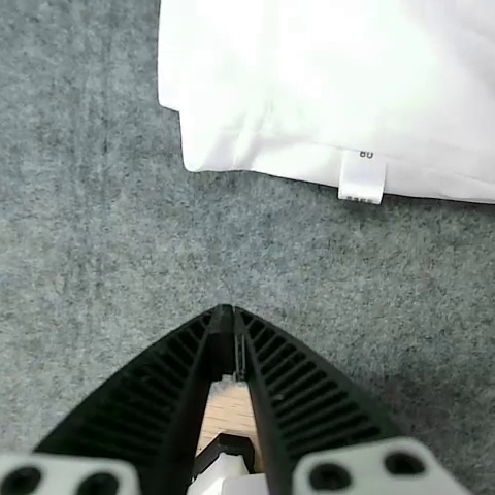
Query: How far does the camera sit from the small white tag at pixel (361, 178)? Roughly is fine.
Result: The small white tag at pixel (361, 178) sits about 6 inches away.
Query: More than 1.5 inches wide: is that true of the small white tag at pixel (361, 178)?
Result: No.
